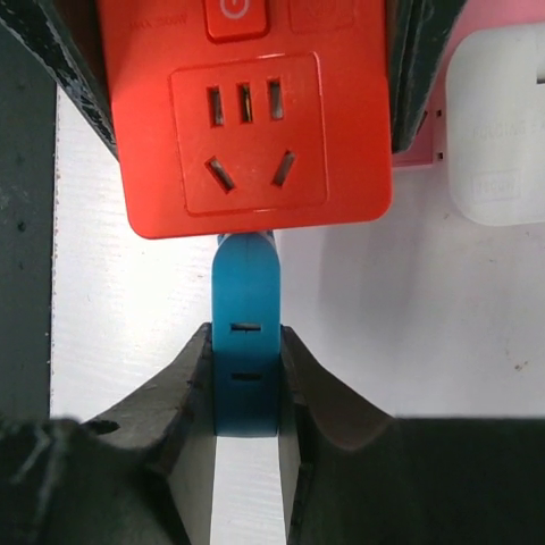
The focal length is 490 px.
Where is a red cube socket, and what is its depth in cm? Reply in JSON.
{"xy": [250, 78], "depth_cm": 10.4}
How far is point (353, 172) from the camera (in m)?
0.109
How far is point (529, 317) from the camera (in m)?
0.201
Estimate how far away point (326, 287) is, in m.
0.212
